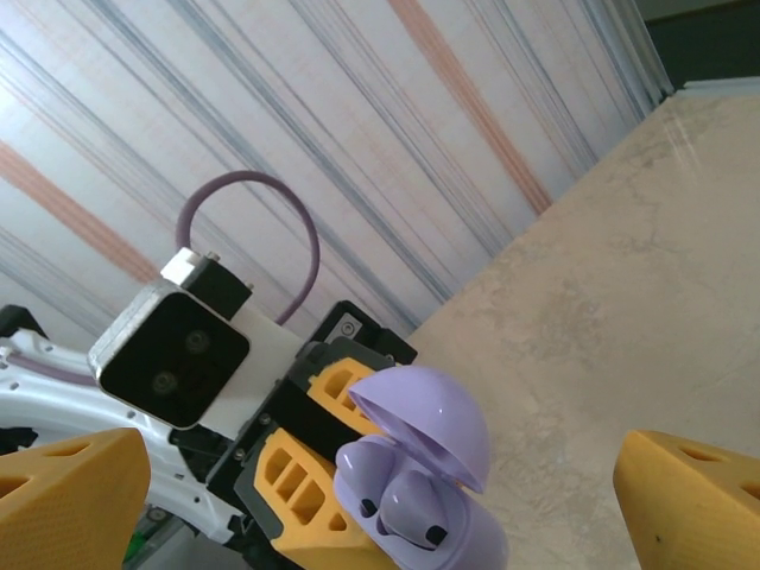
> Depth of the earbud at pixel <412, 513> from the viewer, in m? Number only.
0.095
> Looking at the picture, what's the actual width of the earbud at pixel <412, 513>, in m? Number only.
0.014
